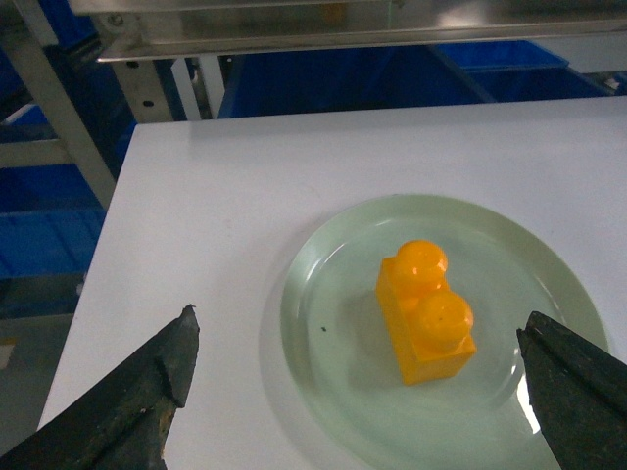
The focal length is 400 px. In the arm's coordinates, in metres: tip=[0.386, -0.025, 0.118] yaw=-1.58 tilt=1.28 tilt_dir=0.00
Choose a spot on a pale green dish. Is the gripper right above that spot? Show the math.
Pale green dish: pixel (471, 420)
Going straight down, the gripper lands at: (350, 457)
Error right in the picture ≈ 0.065 m
Error up in the picture ≈ 0.020 m
Picture right, in the arm's axes = (cos(yaw), sin(yaw)) = (cos(-1.58), sin(-1.58)) = (-0.009, -1.000)
Picture up, in the arm's axes = (-sin(yaw), cos(yaw)) = (1.000, -0.009)
Move = error right · picture right + error up · picture up = 0.065 · (-0.009, -1.000) + 0.020 · (1.000, -0.009) = (0.019, -0.065) m
Goal = tip + move = (0.386, -0.025) + (0.019, -0.065) = (0.405, -0.090) m
Distance to move = √(0.019² + (-0.065)²) = 0.068 m
Lined up (within 0.02 m)? 0.068 ≥ 0.02, so no
